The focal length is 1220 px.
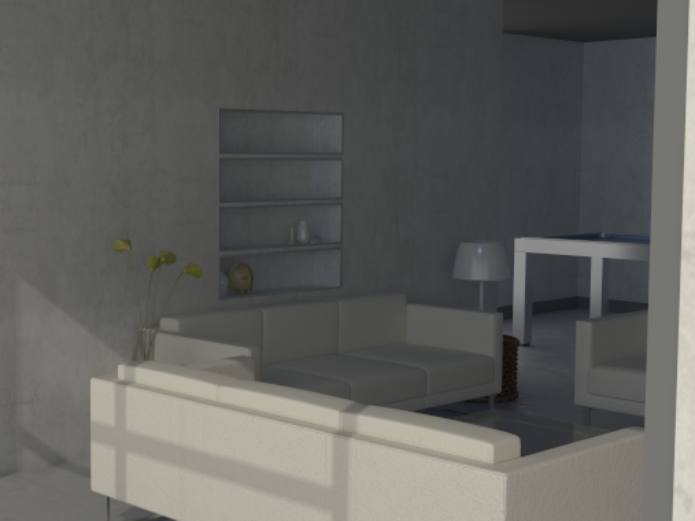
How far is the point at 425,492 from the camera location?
346 cm

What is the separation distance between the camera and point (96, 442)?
14.9 ft

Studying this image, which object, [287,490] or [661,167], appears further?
[287,490]

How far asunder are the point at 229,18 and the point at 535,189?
554 cm

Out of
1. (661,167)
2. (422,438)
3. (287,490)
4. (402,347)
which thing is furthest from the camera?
(402,347)

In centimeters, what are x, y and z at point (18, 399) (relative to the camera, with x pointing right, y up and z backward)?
(-149, -63, -539)

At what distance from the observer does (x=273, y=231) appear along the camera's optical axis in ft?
22.4

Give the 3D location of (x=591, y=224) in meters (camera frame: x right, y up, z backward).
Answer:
(2.27, 0.34, -11.69)

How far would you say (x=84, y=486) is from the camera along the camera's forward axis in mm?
5193

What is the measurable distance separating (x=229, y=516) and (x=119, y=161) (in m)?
2.26

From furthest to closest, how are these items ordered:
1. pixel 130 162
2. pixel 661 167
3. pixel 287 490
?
pixel 130 162 → pixel 287 490 → pixel 661 167

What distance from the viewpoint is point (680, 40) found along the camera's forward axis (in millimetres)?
959

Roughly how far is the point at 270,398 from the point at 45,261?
6.30 ft

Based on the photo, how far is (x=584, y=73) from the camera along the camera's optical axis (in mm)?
11649

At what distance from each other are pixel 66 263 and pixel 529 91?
6.41 meters

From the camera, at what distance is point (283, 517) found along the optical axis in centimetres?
386

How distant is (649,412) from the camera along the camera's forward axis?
995 mm

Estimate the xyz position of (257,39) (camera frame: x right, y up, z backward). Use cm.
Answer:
(-47, 116, -634)

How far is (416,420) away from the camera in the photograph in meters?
3.61

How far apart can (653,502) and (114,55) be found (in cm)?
500

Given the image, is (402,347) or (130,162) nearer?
(130,162)

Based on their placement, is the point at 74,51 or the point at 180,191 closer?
the point at 74,51

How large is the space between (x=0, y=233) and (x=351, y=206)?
2310 mm
